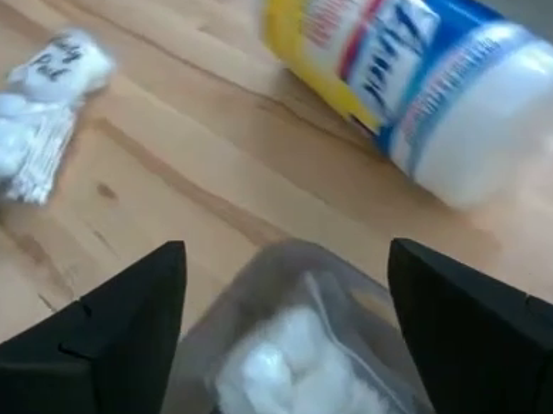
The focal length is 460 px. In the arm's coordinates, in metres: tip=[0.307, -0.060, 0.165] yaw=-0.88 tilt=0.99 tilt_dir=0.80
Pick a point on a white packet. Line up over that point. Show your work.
White packet: pixel (302, 370)
Going straight down, the gripper lands at: (324, 392)
Offset right in the picture ≈ -0.010 m
Offset up in the picture ≈ 0.008 m
Picture right, in the arm's axes = (cos(yaw), sin(yaw)) = (cos(-0.88), sin(-0.88)) = (0.637, -0.771)
Picture up, in the arm's axes = (-sin(yaw), cos(yaw)) = (0.771, 0.637)
Move = offset right * picture right + offset up * picture up = -0.010 * (0.637, -0.771) + 0.008 * (0.771, 0.637) = (0.000, 0.013) m
Goal = tip + move = (0.307, -0.060) + (0.000, 0.013) = (0.307, -0.047) m
Length of the move = sqrt(0.000^2 + 0.013^2) = 0.013 m
Lined up already (within 0.02 m)? 0.013 < 0.02, so yes
